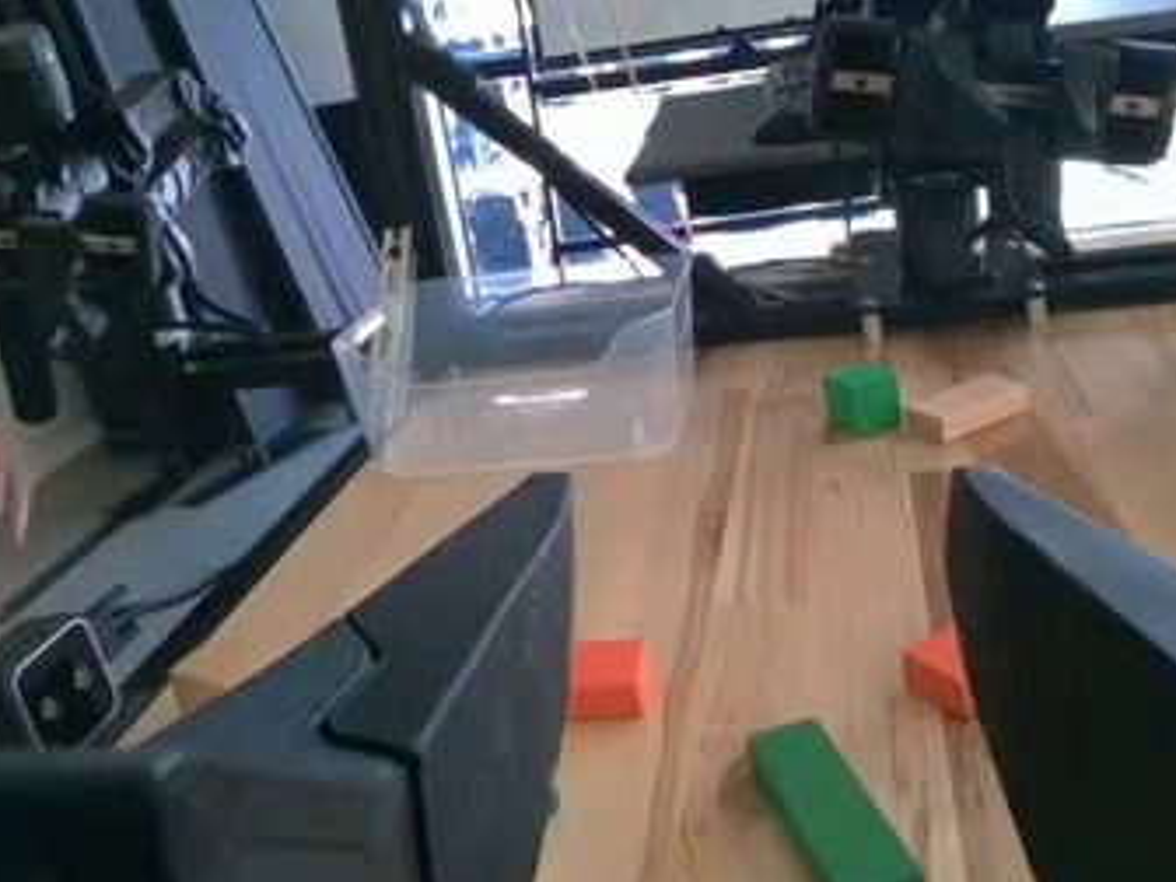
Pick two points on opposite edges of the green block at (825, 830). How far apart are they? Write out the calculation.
Real size ≈ 2.5 cm
Edges: (799, 845), (873, 804)
Size in pixels = √((873 − 799)² + (845 − 804)²) = 85 px
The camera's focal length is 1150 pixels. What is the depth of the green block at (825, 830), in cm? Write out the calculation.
Depth = focal length × real size / size in pixels = 1150 × 2.5 / 85 = 33.8 cm
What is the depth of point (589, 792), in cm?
37.9
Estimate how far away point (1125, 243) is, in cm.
81.8
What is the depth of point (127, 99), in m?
0.786
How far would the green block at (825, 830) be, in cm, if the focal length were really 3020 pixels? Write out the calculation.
Depth = focal length × real size / size in pixels = 3020 × 2.5 / 85 = 88.8 cm
